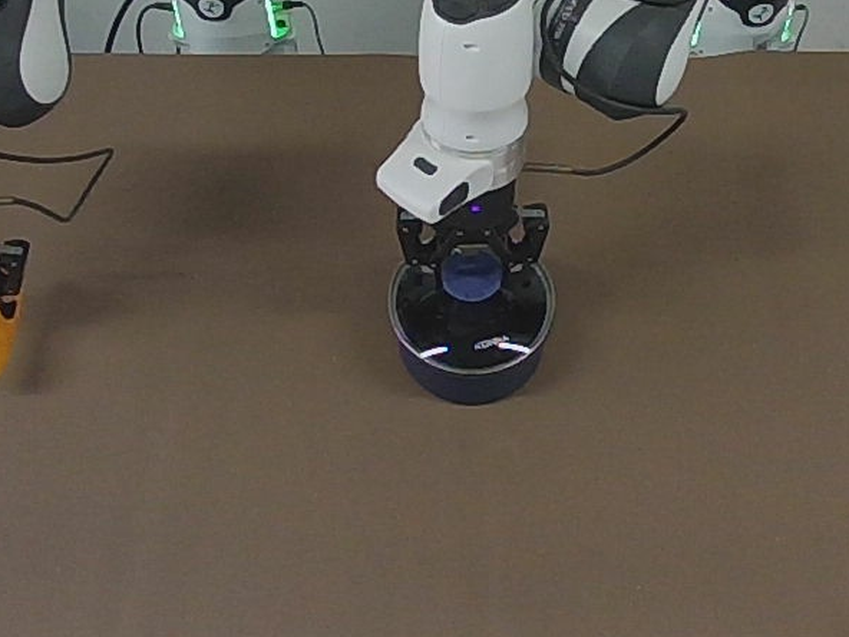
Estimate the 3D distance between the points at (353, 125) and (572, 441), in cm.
50.9
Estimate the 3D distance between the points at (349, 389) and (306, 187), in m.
0.284
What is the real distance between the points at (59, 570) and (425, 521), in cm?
34.6
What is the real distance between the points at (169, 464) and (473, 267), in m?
0.366
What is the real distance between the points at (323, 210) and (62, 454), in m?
0.390
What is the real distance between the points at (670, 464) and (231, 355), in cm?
48.1
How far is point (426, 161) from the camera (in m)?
0.706
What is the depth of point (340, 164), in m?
1.127
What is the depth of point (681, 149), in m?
1.145
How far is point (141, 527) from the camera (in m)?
0.854
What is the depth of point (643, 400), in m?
0.941
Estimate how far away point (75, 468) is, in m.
0.884
